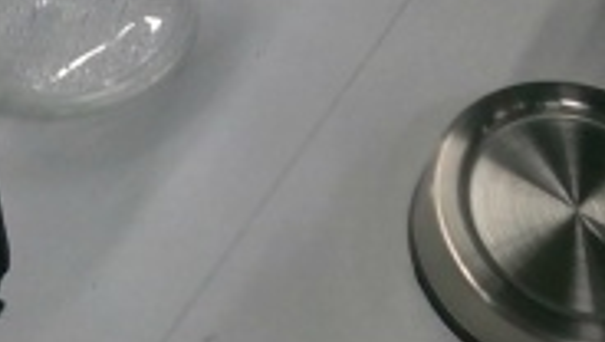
Please tell me the depth of the point at (294,149) as seen from the camera. Roughly is fine.
=> approx. 187 millimeters
how far between the point at (261,27) and the lid at (563,228)
Roughly is fine.
=> approx. 102 millimeters
What depth does the camera see the lid at (563,228) at? Roughly is fine.
=> approx. 159 millimeters
Give the depth of the point at (590,175) relative to the camera. Roughly is fine.
=> approx. 166 millimeters
Which one is deeper in the image, the point at (182,185) or the point at (261,27)?
=> the point at (261,27)
The point at (41,274) to the point at (182,185), how far? Roughly is fine.
=> approx. 40 millimeters
